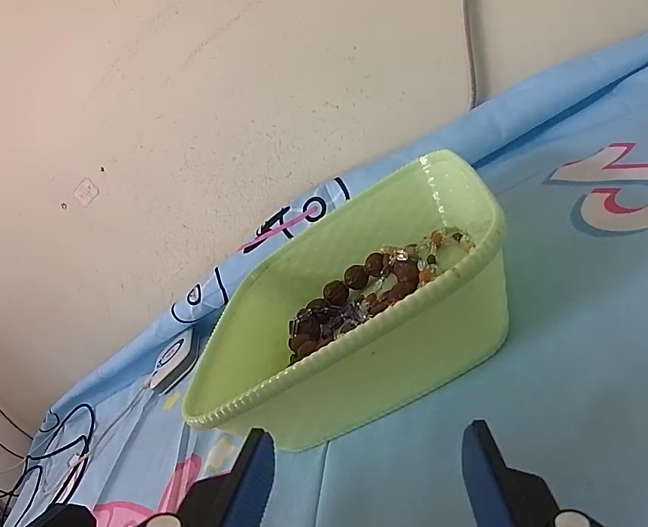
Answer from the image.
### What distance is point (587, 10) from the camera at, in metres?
0.307 metres.

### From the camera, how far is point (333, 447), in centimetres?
20.6 centimetres.

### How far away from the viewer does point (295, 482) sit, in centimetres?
20.3 centimetres.

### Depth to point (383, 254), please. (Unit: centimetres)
29.3 centimetres.

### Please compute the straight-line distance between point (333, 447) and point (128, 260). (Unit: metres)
0.389 metres.

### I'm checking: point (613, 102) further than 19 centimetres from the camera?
Yep.

